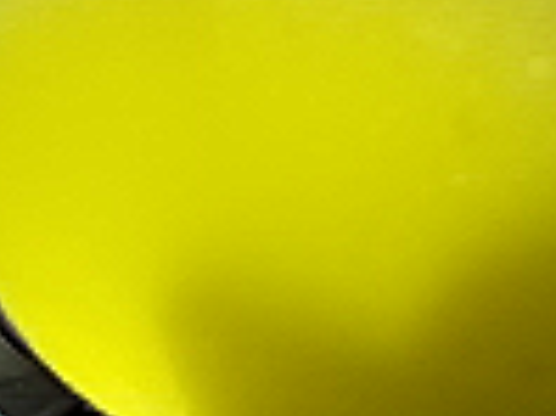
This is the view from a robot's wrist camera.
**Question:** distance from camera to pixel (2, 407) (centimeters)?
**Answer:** I'd say 22.8 cm.

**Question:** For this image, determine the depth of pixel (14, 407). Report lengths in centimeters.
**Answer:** Its depth is about 23.0 cm.

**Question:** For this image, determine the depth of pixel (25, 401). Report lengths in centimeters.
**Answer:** It's about 22.9 cm away.

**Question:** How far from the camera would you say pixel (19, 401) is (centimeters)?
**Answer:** About 22.9 cm.

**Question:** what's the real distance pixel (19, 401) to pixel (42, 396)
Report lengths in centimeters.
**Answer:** approx 1.2 cm

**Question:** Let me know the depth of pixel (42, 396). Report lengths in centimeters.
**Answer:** Pixel (42, 396) sits about 23.0 cm away.

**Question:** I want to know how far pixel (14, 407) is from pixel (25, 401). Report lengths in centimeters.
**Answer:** Straight line: 0.8 cm.

